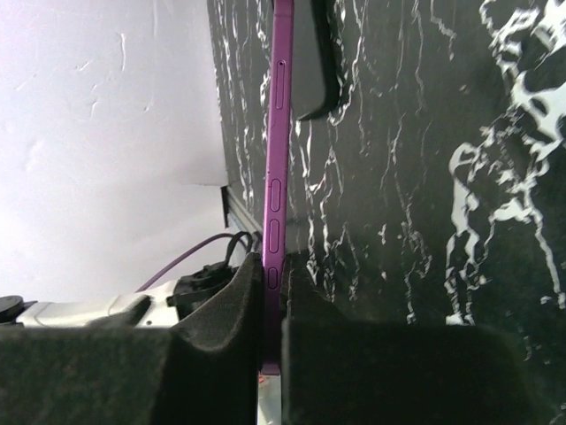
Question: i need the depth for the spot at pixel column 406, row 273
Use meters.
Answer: 0.268 m

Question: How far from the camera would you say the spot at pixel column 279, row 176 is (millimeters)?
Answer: 140 mm

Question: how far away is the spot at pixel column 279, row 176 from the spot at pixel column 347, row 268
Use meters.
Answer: 0.232 m

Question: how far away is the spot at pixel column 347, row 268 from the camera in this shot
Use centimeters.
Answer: 35.4 cm

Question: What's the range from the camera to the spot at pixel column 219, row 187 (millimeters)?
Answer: 791 mm

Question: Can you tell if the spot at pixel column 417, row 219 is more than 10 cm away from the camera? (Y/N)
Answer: Y

